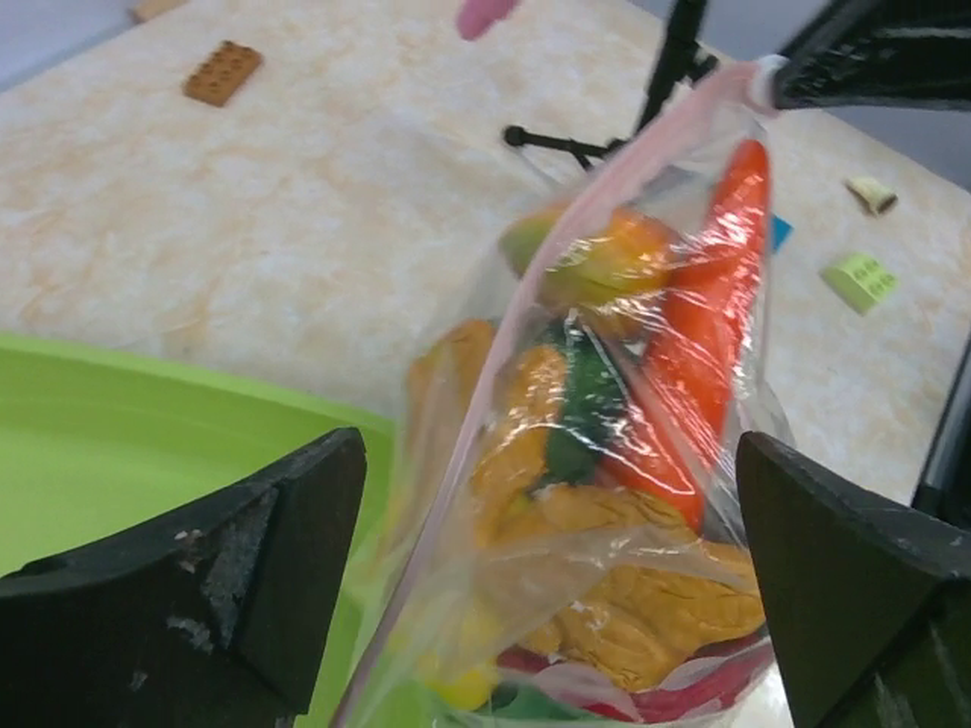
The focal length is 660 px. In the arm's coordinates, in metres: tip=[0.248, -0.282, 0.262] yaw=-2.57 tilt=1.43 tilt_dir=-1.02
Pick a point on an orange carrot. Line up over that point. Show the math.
Orange carrot: pixel (669, 439)
Spot straight below the gripper: (525, 508)
Gap right in the image ≈ 0.040 m
Gap up in the image ≈ 0.020 m
Image right, in the arm's axes = (cos(yaw), sin(yaw)) = (cos(-2.57), sin(-2.57)) = (-0.841, -0.541)
Image up, in the arm's axes = (-sin(yaw), cos(yaw)) = (0.541, -0.841)
Move = gap right × image right + gap up × image up = 0.040 × (-0.841, -0.541) + 0.020 × (0.541, -0.841) = (-0.023, -0.038) m
New position = tip + move = (0.248, -0.282) + (-0.023, -0.038) = (0.225, -0.320) m
Length of the move = √((-0.023)² + (-0.038)²) = 0.044 m
Already lined up (within 0.02 m)? 0.044 ≥ 0.02, so no
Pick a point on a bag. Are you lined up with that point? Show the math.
Bag: pixel (554, 580)
Spot straight below the gripper: (525, 508)
Gap right in the image ≈ 0.008 m
Gap up in the image ≈ -0.018 m
Image right, in the arm's axes = (cos(yaw), sin(yaw)) = (cos(-2.57), sin(-2.57)) = (-0.841, -0.541)
Image up, in the arm's axes = (-sin(yaw), cos(yaw)) = (0.541, -0.841)
Move = gap right × image right + gap up × image up = 0.008 × (-0.841, -0.541) + (-0.018) × (0.541, -0.841) = (-0.016, 0.011) m
New position = tip + move = (0.248, -0.282) + (-0.016, 0.011) = (0.232, -0.271) m
Length of the move = √((-0.016)² + 0.011²) = 0.019 m
Lined up (within 0.02 m)? 0.019 < 0.02, so yes
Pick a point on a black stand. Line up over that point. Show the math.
Black stand: pixel (683, 61)
Spot straight below the gripper: (525, 508)
Gap right in the image ≈ 0.094 m
Gap up in the image ≈ 0.298 m
Image right, in the arm's axes = (cos(yaw), sin(yaw)) = (cos(-2.57), sin(-2.57)) = (-0.841, -0.541)
Image up, in the arm's axes = (-sin(yaw), cos(yaw)) = (0.541, -0.841)
Move = gap right × image right + gap up × image up = 0.094 × (-0.841, -0.541) + 0.298 × (0.541, -0.841) = (0.082, -0.301) m
New position = tip + move = (0.248, -0.282) + (0.082, -0.301) = (0.330, -0.583) m
Length of the move = √(0.082² + (-0.301)²) = 0.312 m
Already lined up (within 0.02 m)? 0.312 ≥ 0.02, so no
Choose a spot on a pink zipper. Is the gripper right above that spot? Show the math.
Pink zipper: pixel (678, 128)
Spot straight below the gripper: (525, 508)
Gap right in the image ≈ 0.043 m
Gap up in the image ≈ 0.114 m
Image right, in the arm's axes = (cos(yaw), sin(yaw)) = (cos(-2.57), sin(-2.57)) = (-0.841, -0.541)
Image up, in the arm's axes = (-sin(yaw), cos(yaw)) = (0.541, -0.841)
Move = gap right × image right + gap up × image up = 0.043 × (-0.841, -0.541) + 0.114 × (0.541, -0.841) = (0.026, -0.119) m
New position = tip + move = (0.248, -0.282) + (0.026, -0.119) = (0.274, -0.401) m
Length of the move = √(0.026² + (-0.119)²) = 0.122 m
Lined up (within 0.02 m)? 0.122 ≥ 0.02, so no
